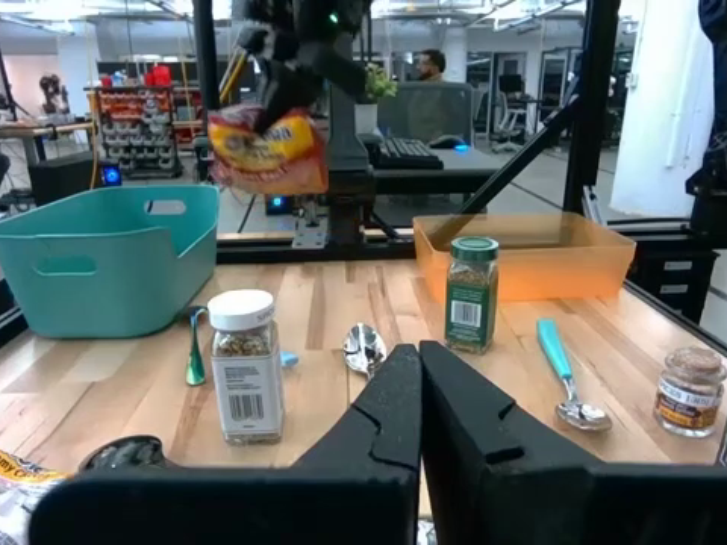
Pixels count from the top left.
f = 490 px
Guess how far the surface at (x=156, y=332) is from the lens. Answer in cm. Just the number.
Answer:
53.4
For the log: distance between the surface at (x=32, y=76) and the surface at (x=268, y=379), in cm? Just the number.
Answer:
532.8
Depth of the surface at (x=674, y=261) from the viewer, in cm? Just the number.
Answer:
77.7
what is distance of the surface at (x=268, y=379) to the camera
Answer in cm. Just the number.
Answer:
34.4
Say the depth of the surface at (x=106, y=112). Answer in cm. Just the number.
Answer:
447.4
